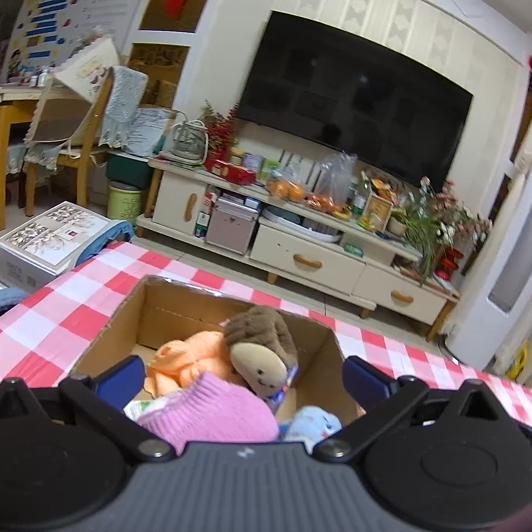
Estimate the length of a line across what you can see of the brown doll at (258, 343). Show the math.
Real size ≈ 7.2 cm
Edges: (243, 312), (281, 388)
Size in the image = √((281 - 243)² + (388 - 312)²) = 85 px
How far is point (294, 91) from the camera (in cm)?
121.0
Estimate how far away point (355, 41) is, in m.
1.027
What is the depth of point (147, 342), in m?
0.319
